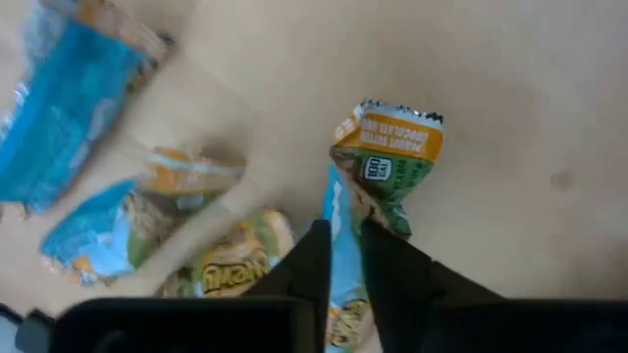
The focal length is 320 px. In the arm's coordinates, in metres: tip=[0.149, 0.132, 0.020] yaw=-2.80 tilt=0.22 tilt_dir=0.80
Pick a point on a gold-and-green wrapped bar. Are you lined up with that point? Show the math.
Gold-and-green wrapped bar: pixel (390, 152)
Where the gripper would land: (346, 232)
Gap right in the picture: about 0.012 m
Gap up in the picture: about 0.029 m
Picture right, in the arm's axes = (cos(yaw), sin(yaw)) = (cos(-2.80), sin(-2.80)) = (-0.942, -0.335)
Picture up, in the arm's axes = (-sin(yaw), cos(yaw)) = (0.335, -0.942)
Move = gap right * picture right + gap up * picture up = 0.012 * (-0.942, -0.335) + 0.029 * (0.335, -0.942) = (-0.002, -0.031) m
New position = tip + move = (0.149, 0.132) + (-0.002, -0.031) = (0.147, 0.101) m
Length of the move = sqrt((-0.002)^2 + (-0.031)^2) = 0.031 m
Lined up (within 0.02 m)? 0.031 >= 0.02, so no
